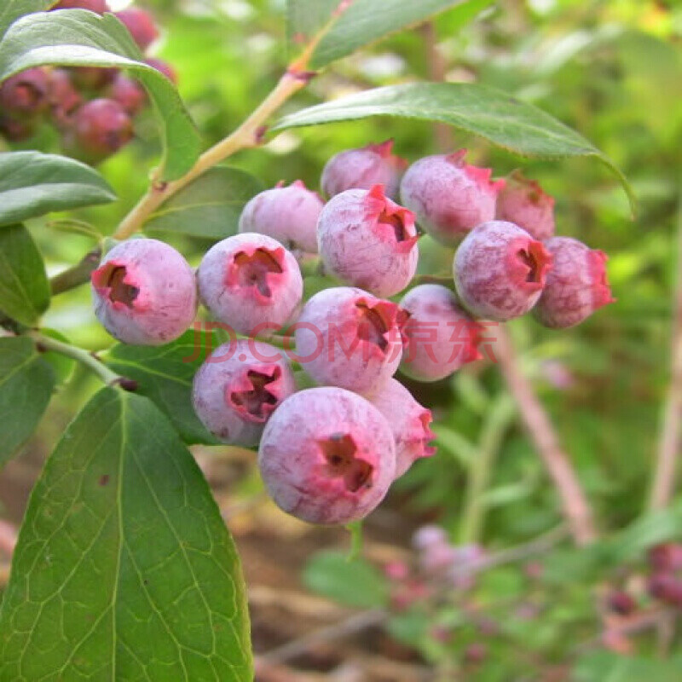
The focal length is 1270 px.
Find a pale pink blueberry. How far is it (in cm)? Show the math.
Position in the image: (326, 455)
Endpoints: (284, 401), (369, 511)
Size in pixels = sqrt((369 - 284)**2 + (511 - 401)**2) = 139 px
True size ~ 1.3 cm
Depth = focal length * true size / size in pixels = 1270 * 1.3 / 139 = 11.9 cm
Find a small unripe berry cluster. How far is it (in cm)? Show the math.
Position in the image: (352, 316)
Endpoints: (126, 342), (574, 239)
Size in pixels = sqrt((574 - 126)**2 + (342 - 239)**2) = 460 px
True size ~ 4.8 cm
Depth = focal length * true size / size in pixels = 1270 * 4.8 / 460 = 13.3 cm
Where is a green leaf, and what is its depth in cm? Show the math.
Position in the image: (465, 116)
Endpoints: (286, 116), (621, 172)
Size in pixels = sqrt((621 - 286)**2 + (172 - 116)**2) = 340 px
True size ~ 4.1 cm
Depth = focal length * true size / size in pixels = 1270 * 4.1 / 340 = 15.3 cm
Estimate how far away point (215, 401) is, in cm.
12.9
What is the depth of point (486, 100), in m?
0.16
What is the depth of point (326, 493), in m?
0.12
